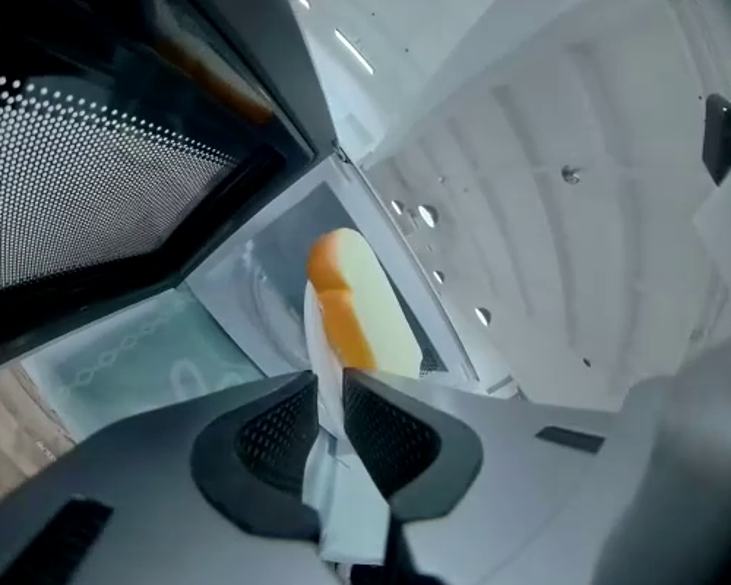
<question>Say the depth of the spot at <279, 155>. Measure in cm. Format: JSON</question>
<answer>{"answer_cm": 12.4}</answer>
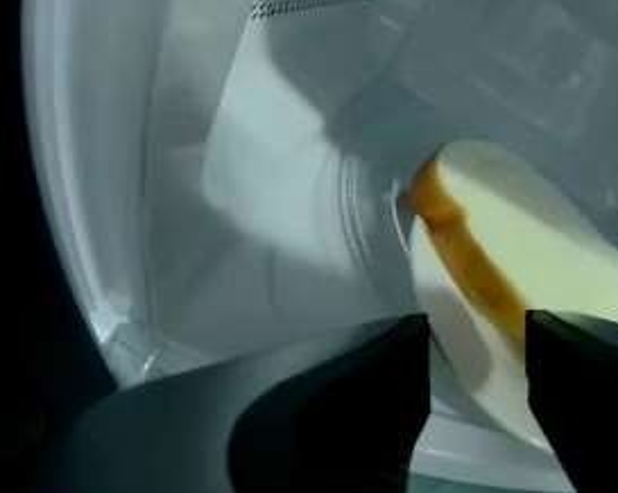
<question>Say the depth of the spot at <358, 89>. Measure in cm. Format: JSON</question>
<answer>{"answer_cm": 20.4}</answer>
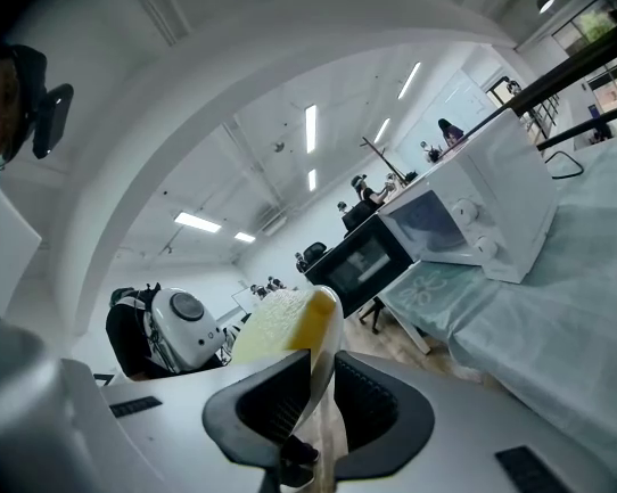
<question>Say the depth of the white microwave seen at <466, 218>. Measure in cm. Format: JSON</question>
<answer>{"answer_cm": 20.8}</answer>
